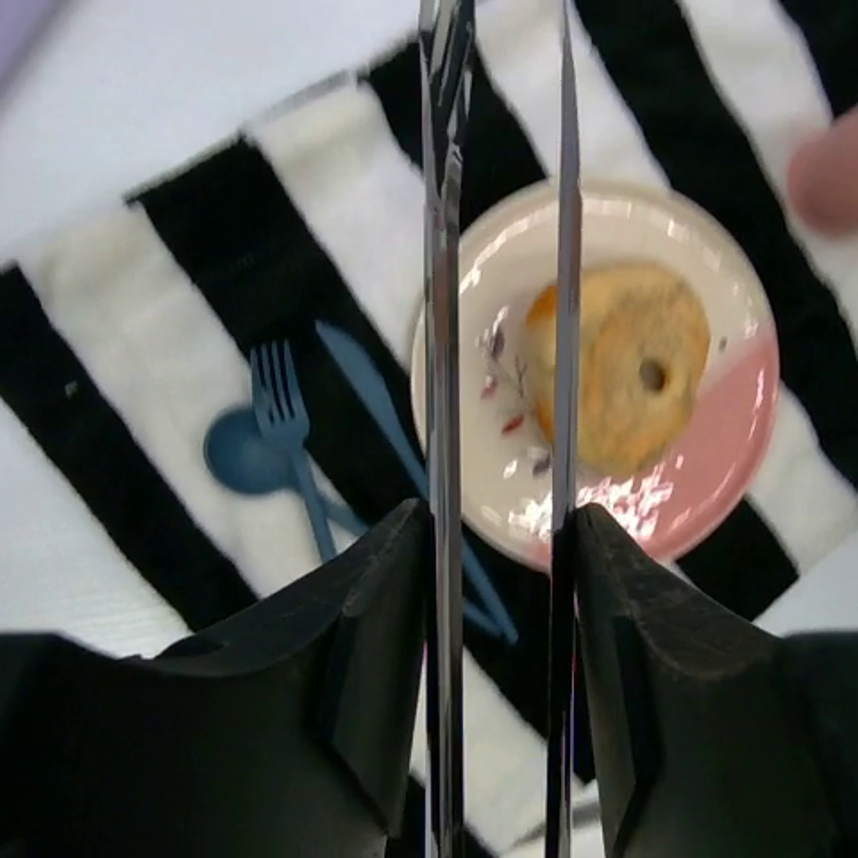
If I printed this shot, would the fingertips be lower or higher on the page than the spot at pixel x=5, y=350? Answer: The fingertips are lower in the shot.
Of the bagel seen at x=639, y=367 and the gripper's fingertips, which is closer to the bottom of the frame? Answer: The gripper's fingertips are nearer the bottom of the frame than the bagel seen at x=639, y=367.
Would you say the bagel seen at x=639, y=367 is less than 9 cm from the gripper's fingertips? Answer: Nope
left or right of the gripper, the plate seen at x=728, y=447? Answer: Going by the photo, right.
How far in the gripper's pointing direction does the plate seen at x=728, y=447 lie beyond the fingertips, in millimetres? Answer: Approx. 166 mm.
